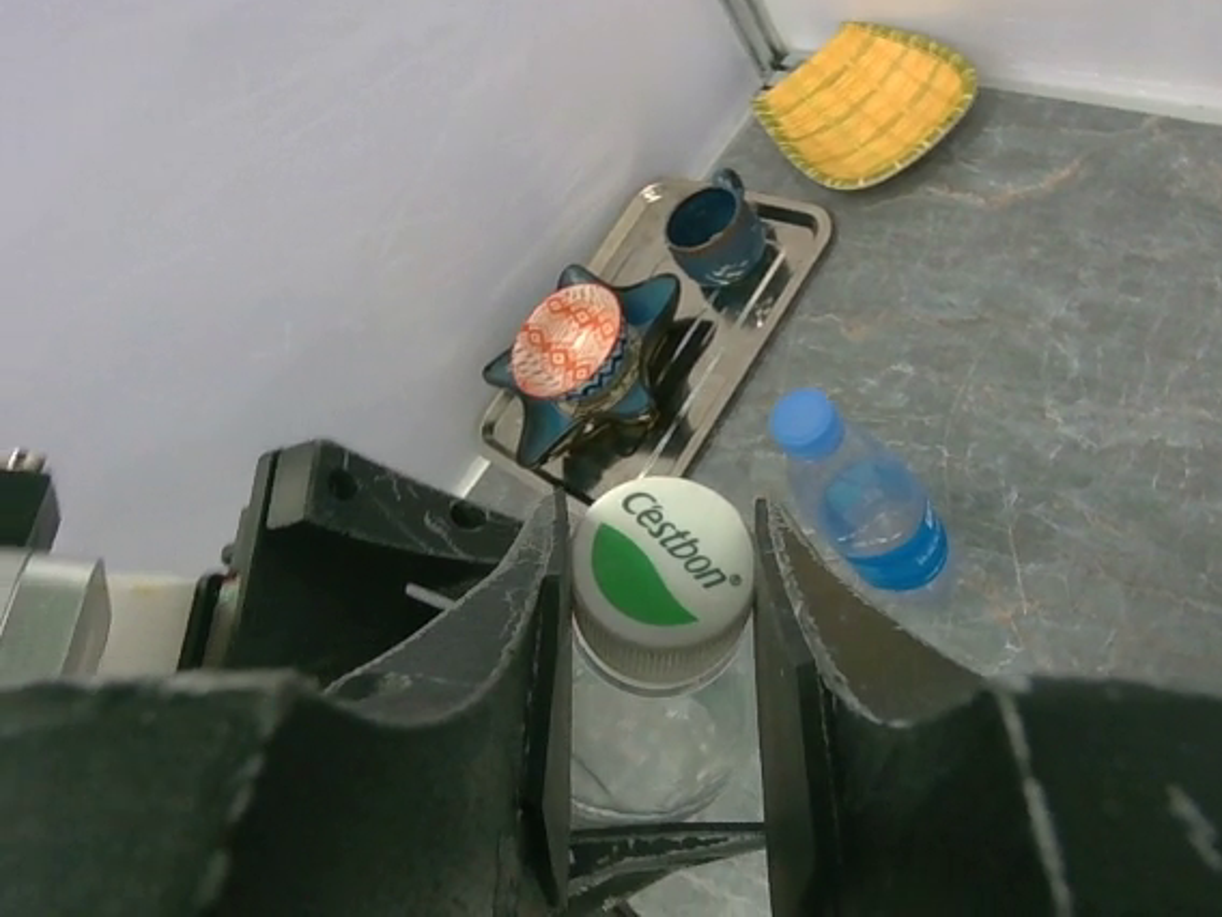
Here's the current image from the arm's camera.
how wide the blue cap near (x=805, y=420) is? 3.4cm
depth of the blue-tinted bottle 44.1cm
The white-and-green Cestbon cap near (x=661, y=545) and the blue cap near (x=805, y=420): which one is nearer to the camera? the white-and-green Cestbon cap
